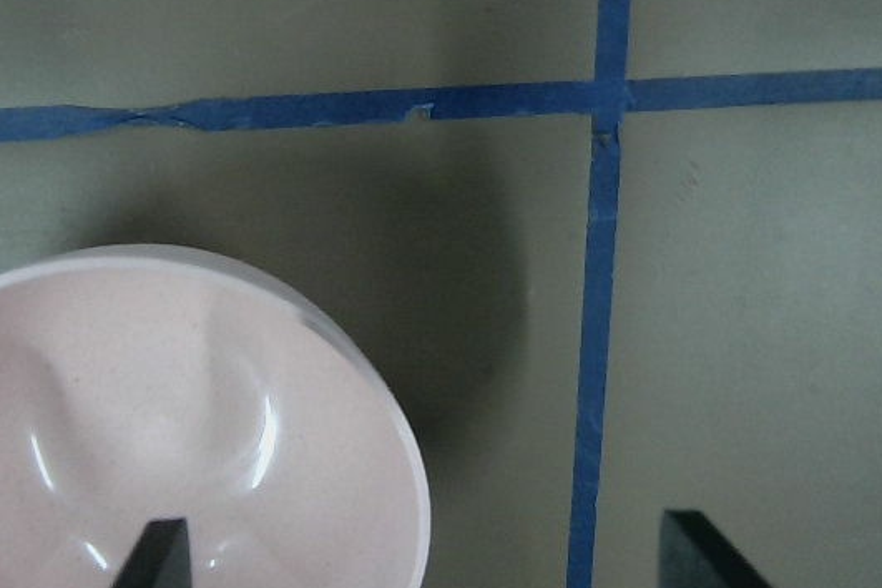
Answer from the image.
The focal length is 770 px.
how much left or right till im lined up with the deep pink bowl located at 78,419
10.6 cm left
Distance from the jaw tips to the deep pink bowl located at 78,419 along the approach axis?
9.4 cm
